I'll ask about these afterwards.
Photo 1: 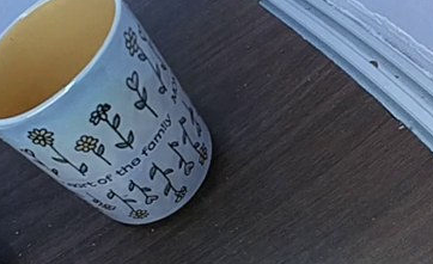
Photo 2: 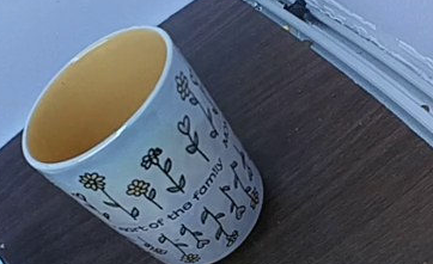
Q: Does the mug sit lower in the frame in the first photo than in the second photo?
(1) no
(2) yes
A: 1
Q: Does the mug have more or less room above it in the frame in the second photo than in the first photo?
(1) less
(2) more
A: 2
